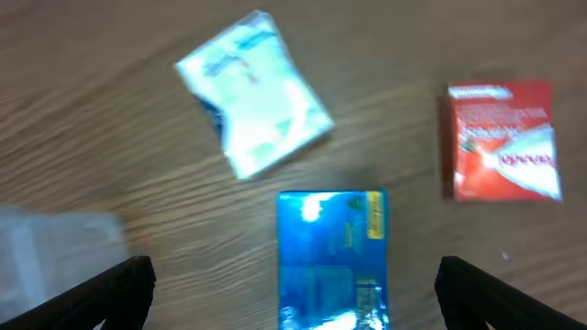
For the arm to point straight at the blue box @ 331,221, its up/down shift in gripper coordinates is 0.061 m down.
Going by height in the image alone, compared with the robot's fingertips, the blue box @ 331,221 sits higher.
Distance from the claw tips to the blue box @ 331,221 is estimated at 0.133 m.
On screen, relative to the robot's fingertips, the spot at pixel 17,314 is lower.
